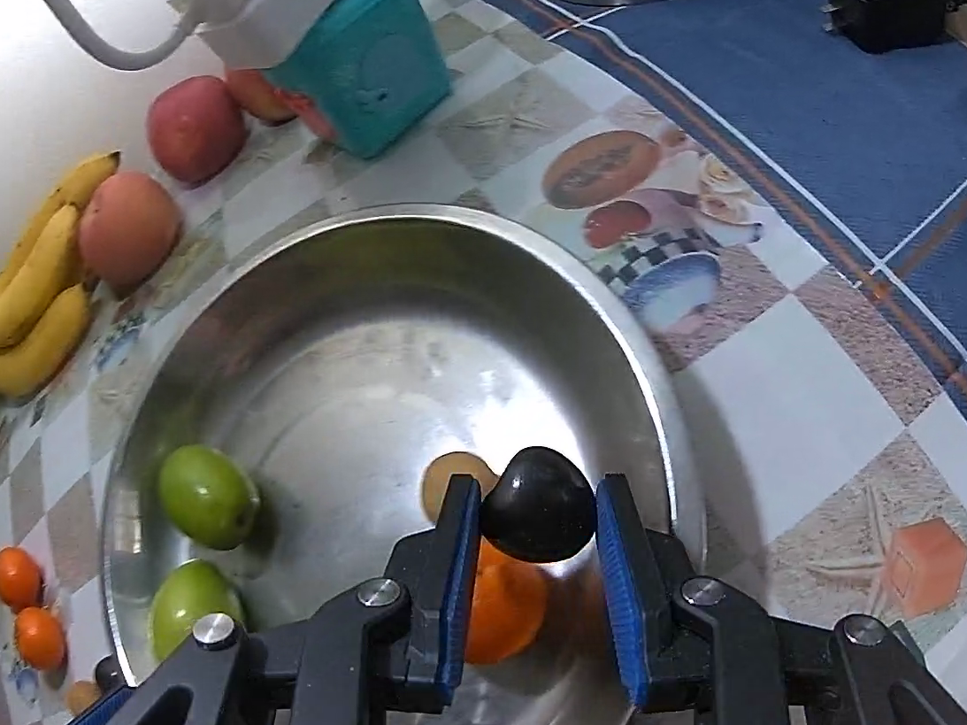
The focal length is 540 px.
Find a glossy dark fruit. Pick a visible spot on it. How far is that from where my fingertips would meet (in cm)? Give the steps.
Where the fingertips would meet: pixel (535, 501), depth ~ 12.9 cm
Glossy dark fruit: pixel (536, 515), depth ~ 11.5 cm
Forward = object depth - fingertip depth = 11.5 - 12.9 = -1.4 cm
Right of the fingertips ~ 0.0 cm
Down from the fingertips ~ -0.1 cm
Straight-line distance = sqrt(forward**2 + right**2 + down**2) = sqrt((-1.4)**2 + 0.0**2 + (-0.1)**2) = 1.4 cm
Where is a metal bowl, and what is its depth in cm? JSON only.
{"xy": [389, 339], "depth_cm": 20.9}
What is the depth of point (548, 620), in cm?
14.9
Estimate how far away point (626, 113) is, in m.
0.231
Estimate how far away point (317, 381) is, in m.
0.211
